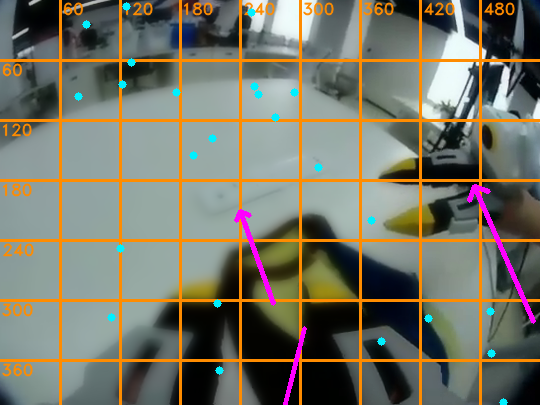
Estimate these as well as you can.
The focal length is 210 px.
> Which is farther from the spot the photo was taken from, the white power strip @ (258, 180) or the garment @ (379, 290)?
white power strip
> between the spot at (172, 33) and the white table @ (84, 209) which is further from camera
spot at (172, 33)
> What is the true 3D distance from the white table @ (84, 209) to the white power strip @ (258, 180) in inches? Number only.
12
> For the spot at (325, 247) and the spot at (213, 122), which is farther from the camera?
spot at (213, 122)
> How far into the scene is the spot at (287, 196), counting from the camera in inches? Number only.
14
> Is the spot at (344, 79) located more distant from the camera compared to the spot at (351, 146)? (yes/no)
Yes.
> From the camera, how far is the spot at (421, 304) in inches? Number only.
9
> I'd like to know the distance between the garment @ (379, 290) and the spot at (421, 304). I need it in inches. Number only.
4
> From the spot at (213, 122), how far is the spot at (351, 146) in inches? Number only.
15
